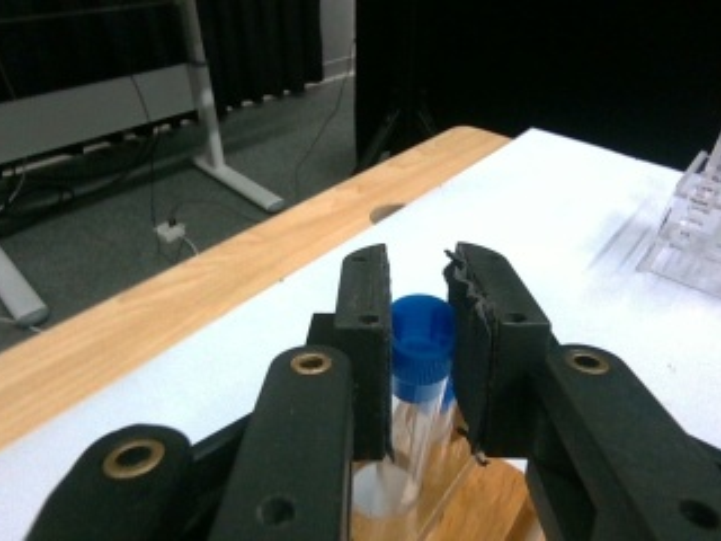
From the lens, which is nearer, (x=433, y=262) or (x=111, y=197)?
(x=433, y=262)

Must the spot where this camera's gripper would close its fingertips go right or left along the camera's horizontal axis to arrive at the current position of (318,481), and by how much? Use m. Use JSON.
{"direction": "left", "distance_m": 0.017}

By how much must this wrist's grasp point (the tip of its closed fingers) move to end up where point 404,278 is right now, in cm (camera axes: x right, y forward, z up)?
(2.0, 24.8, 0.2)

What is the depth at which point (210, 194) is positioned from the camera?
168.8cm

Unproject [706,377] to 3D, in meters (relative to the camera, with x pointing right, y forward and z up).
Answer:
(0.208, 0.286, -0.064)

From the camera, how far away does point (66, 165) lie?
6.022 ft

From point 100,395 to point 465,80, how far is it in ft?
4.15

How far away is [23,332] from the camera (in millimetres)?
1175

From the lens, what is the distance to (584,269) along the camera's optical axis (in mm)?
371

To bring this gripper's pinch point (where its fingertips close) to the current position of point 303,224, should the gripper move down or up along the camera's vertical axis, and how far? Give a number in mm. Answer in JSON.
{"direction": "up", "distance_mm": 50}

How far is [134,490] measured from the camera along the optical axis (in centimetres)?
5.2

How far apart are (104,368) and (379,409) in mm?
291

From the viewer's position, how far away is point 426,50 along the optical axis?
1360mm

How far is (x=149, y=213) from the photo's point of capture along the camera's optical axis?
1.60 meters

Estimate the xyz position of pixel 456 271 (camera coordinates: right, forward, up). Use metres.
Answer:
(0.019, 0.098, 0.000)

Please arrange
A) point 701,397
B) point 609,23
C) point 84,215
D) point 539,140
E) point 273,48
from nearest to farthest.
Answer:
point 701,397, point 539,140, point 609,23, point 84,215, point 273,48

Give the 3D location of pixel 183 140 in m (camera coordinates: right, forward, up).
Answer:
(-0.729, 2.039, 0.535)

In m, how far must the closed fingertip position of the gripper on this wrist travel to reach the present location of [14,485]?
0.23

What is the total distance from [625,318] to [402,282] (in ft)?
0.51

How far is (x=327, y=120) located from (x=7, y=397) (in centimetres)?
209.5

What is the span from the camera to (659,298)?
34.4cm

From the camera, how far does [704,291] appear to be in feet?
1.14

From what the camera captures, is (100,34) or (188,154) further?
(188,154)

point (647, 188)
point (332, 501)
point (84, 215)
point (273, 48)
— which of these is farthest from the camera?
point (273, 48)

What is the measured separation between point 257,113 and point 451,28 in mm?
1262

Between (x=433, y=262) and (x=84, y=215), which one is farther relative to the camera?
(x=84, y=215)
